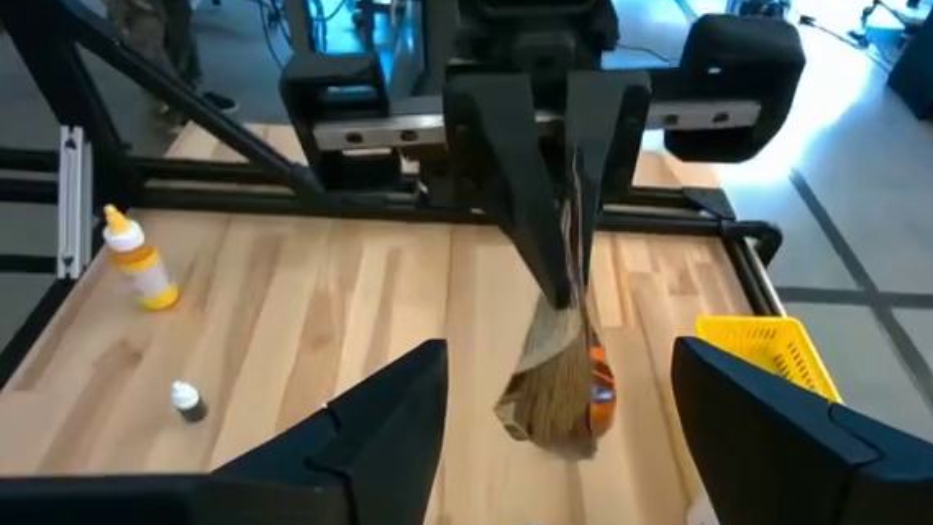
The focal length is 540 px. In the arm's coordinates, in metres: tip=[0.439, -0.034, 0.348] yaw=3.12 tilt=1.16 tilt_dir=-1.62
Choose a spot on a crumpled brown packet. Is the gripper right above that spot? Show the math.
Crumpled brown packet: pixel (558, 392)
Where the gripper would land: below the picture
Error right in the picture ~ 0.003 m
Error up in the picture ~ 0.020 m
Picture right, in the arm's axes = (cos(yaw), sin(yaw)) = (cos(3.12), sin(3.12)) = (-1.000, 0.022)
Picture up, in the arm's axes = (-sin(yaw), cos(yaw)) = (-0.022, -1.000)
Move = error right * picture right + error up * picture up = 0.003 * (-1.000, 0.022) + 0.020 * (-0.022, -1.000) = (-0.003, -0.020) m
Target = tip + move = (0.439, -0.034) + (-0.003, -0.020) = (0.436, -0.054) m
Distance to move = sqrt((-0.003)**2 + (-0.020)**2) = 0.02022 m
Lined up (within 0.02 m)? 0.02022 >= 0.02, so no
